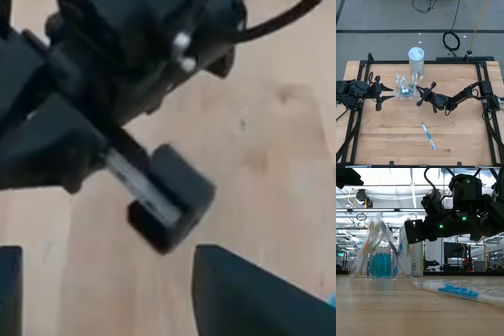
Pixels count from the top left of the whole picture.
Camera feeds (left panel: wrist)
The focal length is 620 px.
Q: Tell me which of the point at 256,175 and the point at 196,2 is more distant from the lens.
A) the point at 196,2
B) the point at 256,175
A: B) the point at 256,175
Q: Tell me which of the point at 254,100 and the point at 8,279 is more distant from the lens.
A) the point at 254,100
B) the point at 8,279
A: A) the point at 254,100
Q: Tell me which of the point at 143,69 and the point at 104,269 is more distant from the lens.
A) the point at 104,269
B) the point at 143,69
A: A) the point at 104,269
